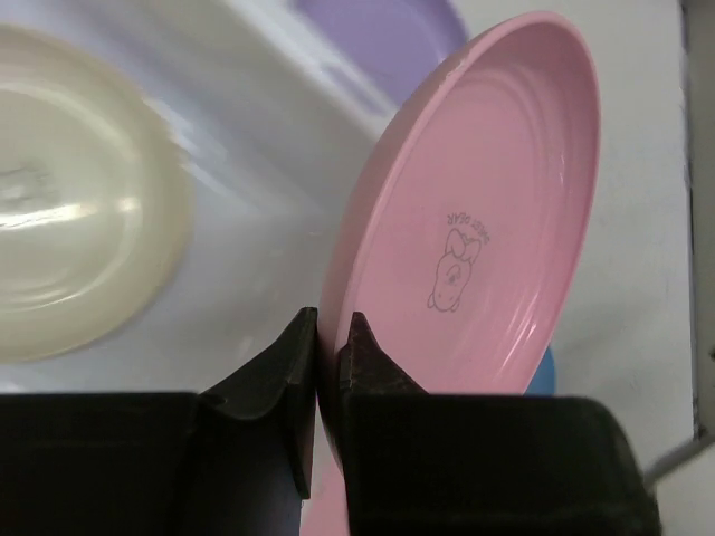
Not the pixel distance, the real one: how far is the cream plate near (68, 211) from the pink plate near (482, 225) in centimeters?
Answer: The pink plate near (482, 225) lies at a distance from the cream plate near (68, 211) of about 27.2 cm.
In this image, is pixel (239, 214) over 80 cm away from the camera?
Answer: No.
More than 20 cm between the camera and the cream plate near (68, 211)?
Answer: Yes.
